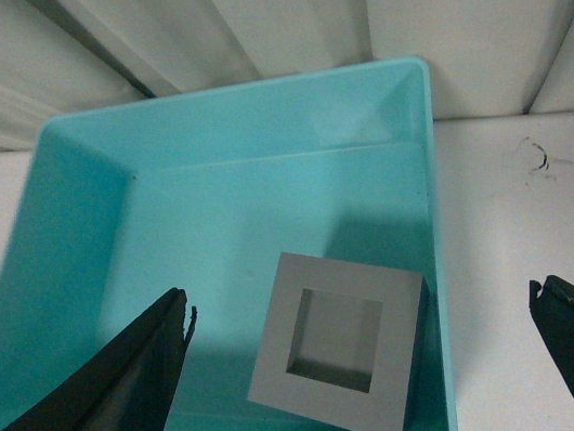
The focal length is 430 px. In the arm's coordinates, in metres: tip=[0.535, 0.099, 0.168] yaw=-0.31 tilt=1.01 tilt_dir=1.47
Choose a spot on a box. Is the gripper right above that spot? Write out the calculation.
Box: pixel (185, 192)
Going straight down, the gripper lands at: (409, 356)
Gap right in the image ~ -0.208 m
Gap up in the image ~ 0.160 m
Image right, in the arm's axes = (cos(yaw), sin(yaw)) = (cos(-0.31), sin(-0.31)) = (0.952, -0.305)
Image up, in the arm's axes = (-sin(yaw), cos(yaw)) = (0.305, 0.952)
Move = gap right * image right + gap up * image up = -0.208 * (0.952, -0.305) + 0.160 * (0.305, 0.952) = (-0.149, 0.216) m
Target = tip + move = (0.535, 0.099) + (-0.149, 0.216) = (0.386, 0.315) m
Distance to move = sqrt((-0.149)**2 + 0.216**2) = 0.262 m
Lined up (within 0.02 m)? 0.262 >= 0.02, so no
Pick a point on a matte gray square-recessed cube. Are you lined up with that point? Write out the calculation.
Matte gray square-recessed cube: pixel (335, 356)
Going straight down, the gripper lands at: (409, 356)
Gap right in the image ~ -0.044 m
Gap up in the image ~ 0.001 m
Image right, in the arm's axes = (cos(yaw), sin(yaw)) = (cos(-0.31), sin(-0.31)) = (0.952, -0.305)
Image up, in the arm's axes = (-sin(yaw), cos(yaw)) = (0.305, 0.952)
Move = gap right * image right + gap up * image up = -0.044 * (0.952, -0.305) + 0.001 * (0.305, 0.952) = (-0.042, 0.014) m
Target = tip + move = (0.535, 0.099) + (-0.042, 0.014) = (0.493, 0.113) m
Distance to move = sqrt((-0.042)**2 + 0.014**2) = 0.044 m
Lined up (within 0.02 m)? 0.044 >= 0.02, so no
